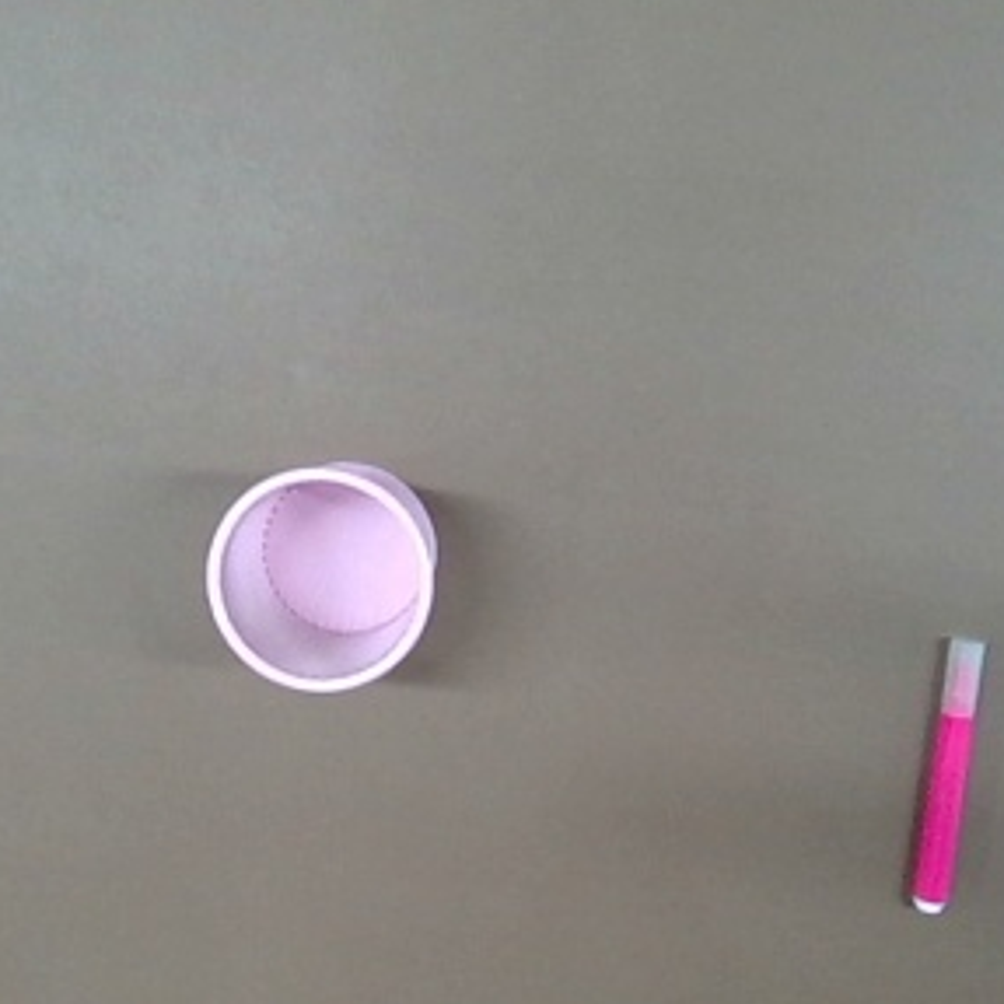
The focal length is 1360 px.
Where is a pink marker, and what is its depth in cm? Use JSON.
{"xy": [963, 673], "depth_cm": 62.7}
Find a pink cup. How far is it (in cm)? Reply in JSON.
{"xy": [323, 554], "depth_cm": 63.1}
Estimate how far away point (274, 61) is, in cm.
59.8
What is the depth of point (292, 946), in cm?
67.3
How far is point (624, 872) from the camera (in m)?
0.66
